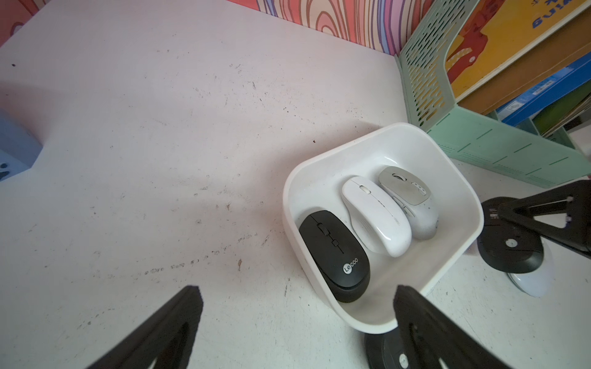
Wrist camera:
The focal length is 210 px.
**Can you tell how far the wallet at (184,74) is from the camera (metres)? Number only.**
Can't see any wallet.

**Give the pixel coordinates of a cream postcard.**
Not visible.

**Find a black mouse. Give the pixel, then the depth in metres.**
(332,255), 0.221 meters

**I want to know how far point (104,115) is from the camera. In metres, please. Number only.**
0.251

